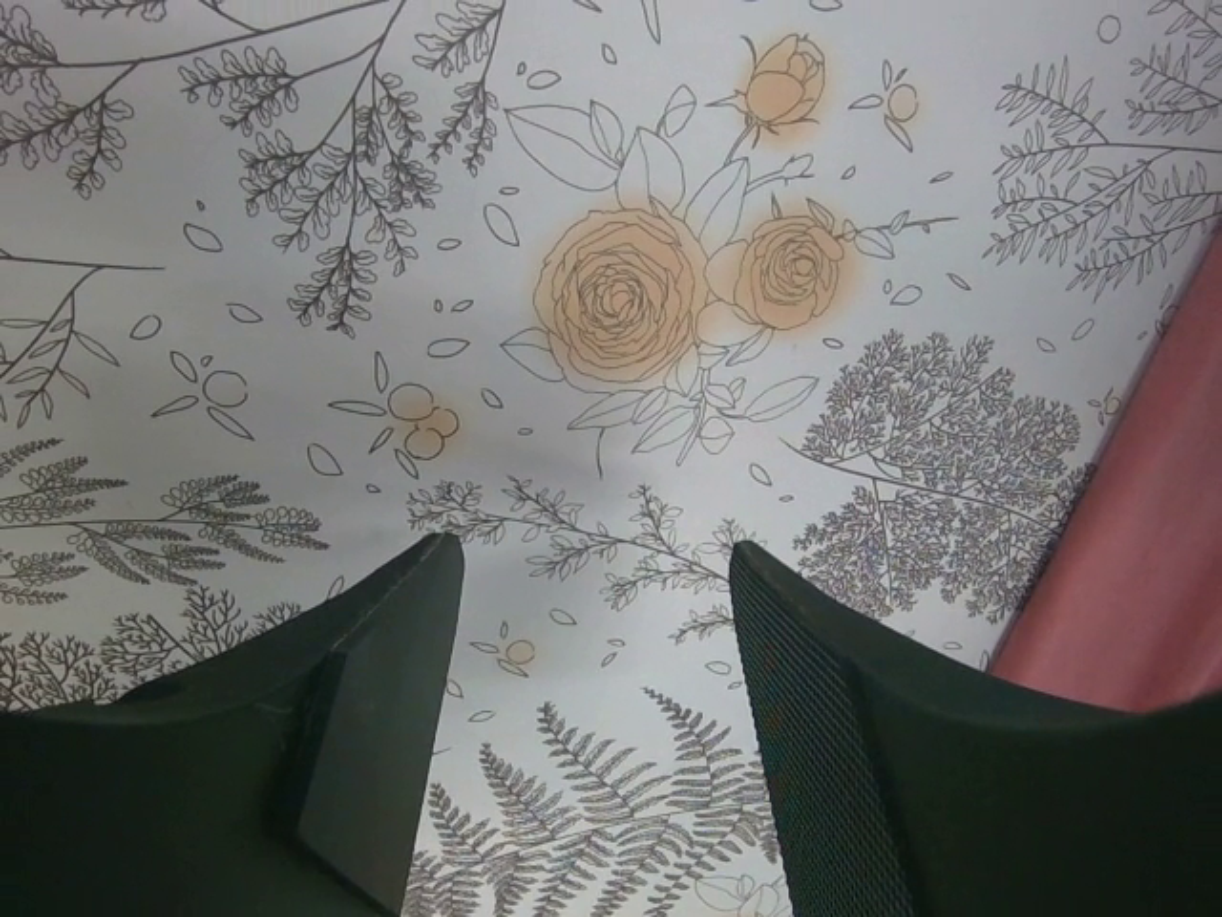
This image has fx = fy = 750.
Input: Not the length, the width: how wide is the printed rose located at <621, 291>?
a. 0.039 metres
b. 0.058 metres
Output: a
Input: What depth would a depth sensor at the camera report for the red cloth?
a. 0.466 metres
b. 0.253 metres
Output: b
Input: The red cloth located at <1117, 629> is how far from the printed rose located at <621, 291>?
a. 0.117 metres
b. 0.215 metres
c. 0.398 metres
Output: b
